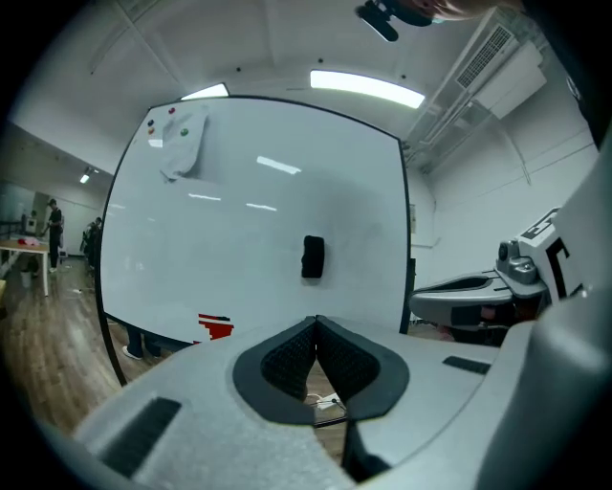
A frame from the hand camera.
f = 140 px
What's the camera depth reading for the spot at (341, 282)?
0.427 m
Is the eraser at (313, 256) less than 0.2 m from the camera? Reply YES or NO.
NO
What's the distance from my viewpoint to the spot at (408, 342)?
0.058 m
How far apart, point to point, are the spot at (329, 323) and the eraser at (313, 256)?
0.283 m
